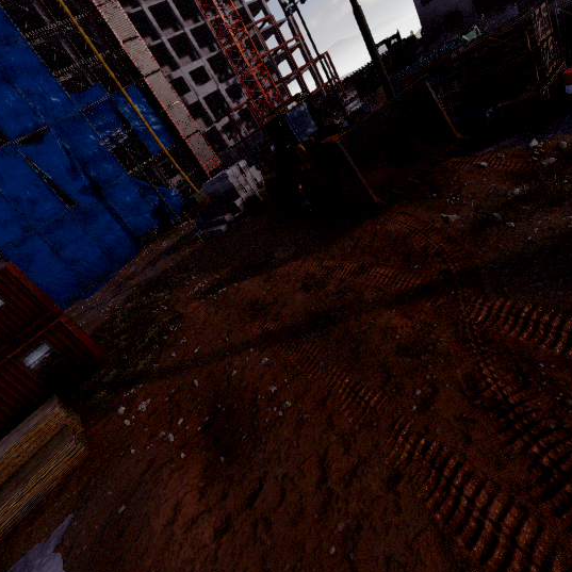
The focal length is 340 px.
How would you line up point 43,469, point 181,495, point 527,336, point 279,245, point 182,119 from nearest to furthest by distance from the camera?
point 527,336
point 181,495
point 43,469
point 279,245
point 182,119

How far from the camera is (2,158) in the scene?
33901 millimetres

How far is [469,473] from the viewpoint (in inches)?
154

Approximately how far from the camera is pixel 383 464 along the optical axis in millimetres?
4490

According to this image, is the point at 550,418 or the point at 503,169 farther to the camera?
the point at 503,169

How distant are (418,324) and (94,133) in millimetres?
44810

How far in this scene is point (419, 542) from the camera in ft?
11.9

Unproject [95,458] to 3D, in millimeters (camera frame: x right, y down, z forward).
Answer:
(-4753, 4298, 8308)

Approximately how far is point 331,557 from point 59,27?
2082 inches

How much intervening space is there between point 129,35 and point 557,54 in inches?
1786

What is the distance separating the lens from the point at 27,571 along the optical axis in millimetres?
6219

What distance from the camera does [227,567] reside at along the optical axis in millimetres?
4461

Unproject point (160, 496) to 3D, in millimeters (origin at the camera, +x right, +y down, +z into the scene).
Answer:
(-2207, 3693, 5874)

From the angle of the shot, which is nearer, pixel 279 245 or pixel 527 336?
pixel 527 336

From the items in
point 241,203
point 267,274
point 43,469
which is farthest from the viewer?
point 241,203

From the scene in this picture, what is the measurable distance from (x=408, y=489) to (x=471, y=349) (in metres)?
2.27

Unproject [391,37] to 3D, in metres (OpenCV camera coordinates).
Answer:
(10.68, -25.25, 35.21)

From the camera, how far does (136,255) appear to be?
130 ft

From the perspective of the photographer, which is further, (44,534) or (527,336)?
(44,534)

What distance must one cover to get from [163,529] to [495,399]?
5.23 metres

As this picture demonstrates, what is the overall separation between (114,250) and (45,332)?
3111 cm

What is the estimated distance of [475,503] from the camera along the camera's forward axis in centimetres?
361

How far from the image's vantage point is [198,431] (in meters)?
7.29
